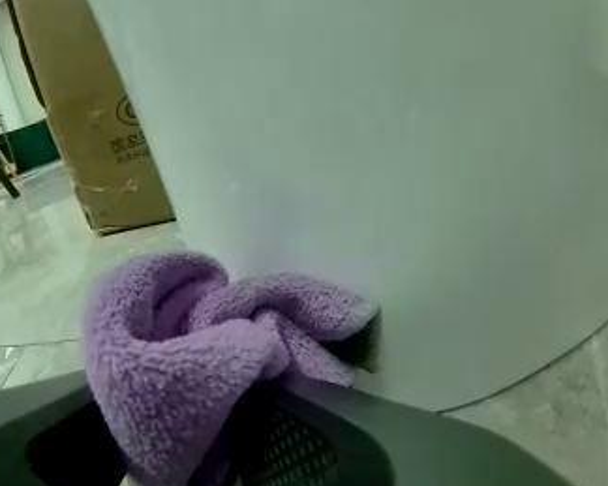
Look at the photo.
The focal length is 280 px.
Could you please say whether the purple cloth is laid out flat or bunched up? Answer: The purple cloth is bunched up and twisted.
Distance of the cardboard box @ (87, 79) relative to the point at (81, 44)? Answer: 0.051 metres
depth from camera for the cardboard box @ (87, 79) Answer: 0.263 metres
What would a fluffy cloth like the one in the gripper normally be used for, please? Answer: It is normally used for wiping, drying or cleaning things.
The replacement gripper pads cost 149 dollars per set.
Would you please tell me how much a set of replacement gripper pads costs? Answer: A set of replacement gripper pads costs 149 dollars.
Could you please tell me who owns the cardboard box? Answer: Can't tell from the photo.
